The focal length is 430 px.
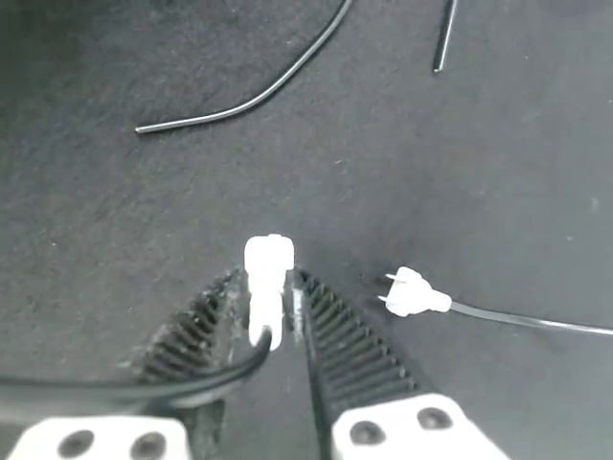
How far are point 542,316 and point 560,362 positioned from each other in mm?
41

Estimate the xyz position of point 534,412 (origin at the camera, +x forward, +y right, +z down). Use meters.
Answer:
(0.286, 0.154, 0.124)

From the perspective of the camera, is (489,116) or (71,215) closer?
(71,215)

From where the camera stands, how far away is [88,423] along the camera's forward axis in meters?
0.07

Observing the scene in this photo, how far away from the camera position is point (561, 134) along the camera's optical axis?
24.4cm

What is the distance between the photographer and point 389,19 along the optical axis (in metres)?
0.20

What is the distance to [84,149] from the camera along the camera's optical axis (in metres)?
0.17

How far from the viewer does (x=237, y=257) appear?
0.20 m

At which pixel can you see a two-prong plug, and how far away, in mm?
(265, 262), 131 mm

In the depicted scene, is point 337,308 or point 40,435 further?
point 337,308

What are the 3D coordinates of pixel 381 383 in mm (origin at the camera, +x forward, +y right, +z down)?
(88, 16, 32)

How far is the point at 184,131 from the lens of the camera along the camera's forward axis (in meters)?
0.18

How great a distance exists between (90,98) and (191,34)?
45mm

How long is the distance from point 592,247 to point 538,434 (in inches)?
5.13

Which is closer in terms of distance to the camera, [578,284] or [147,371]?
[147,371]

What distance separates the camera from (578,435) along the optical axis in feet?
1.01

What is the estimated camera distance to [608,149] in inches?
10.16

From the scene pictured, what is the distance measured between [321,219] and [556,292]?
0.17 metres
